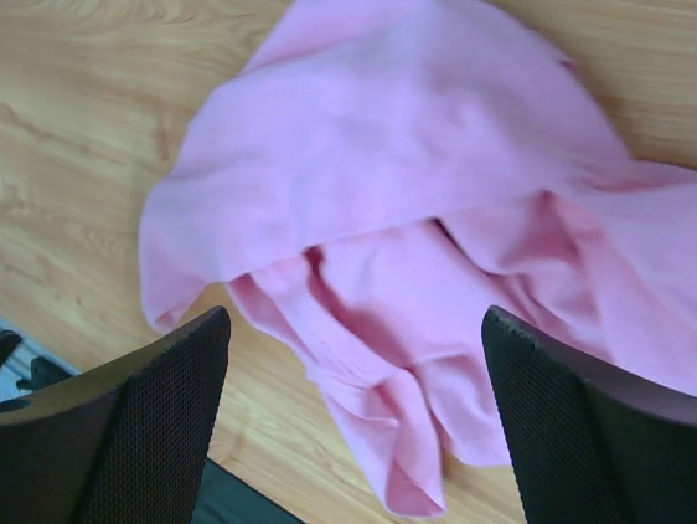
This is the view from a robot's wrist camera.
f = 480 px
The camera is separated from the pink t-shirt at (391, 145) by 229 millimetres.
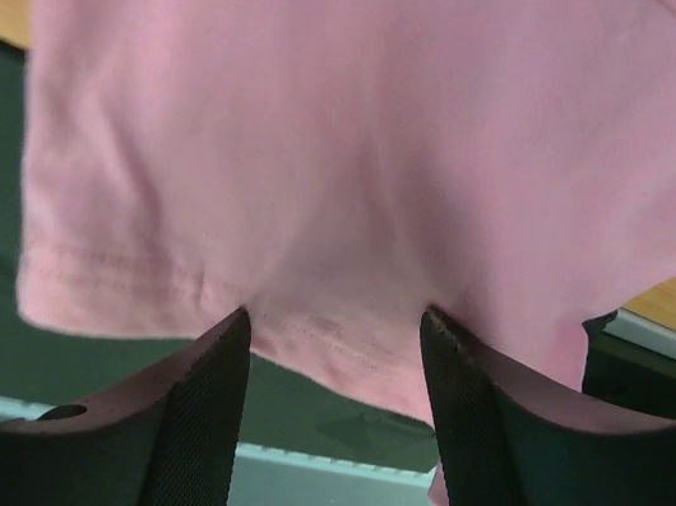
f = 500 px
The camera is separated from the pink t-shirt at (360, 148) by 120 millimetres.
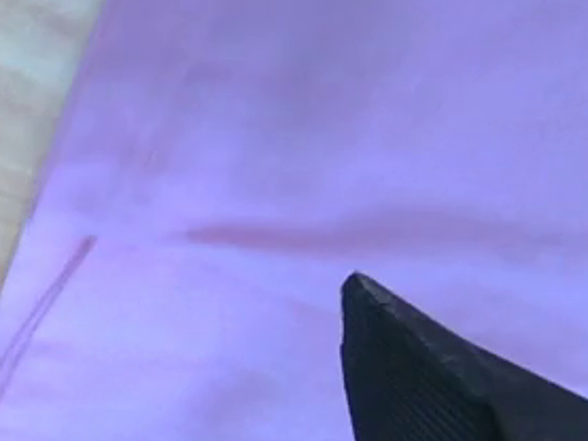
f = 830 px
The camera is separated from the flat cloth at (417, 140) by 207 millimetres.
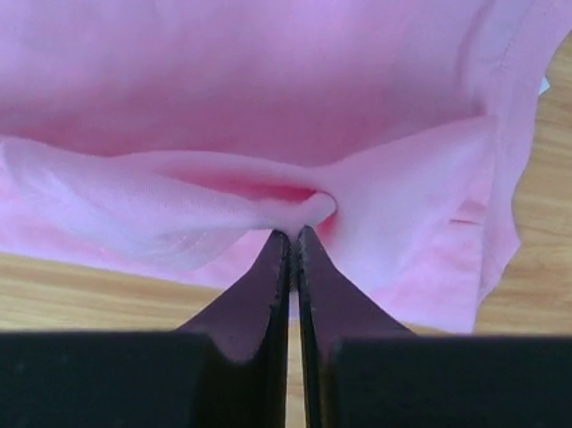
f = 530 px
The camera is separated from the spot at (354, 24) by 214 millimetres.
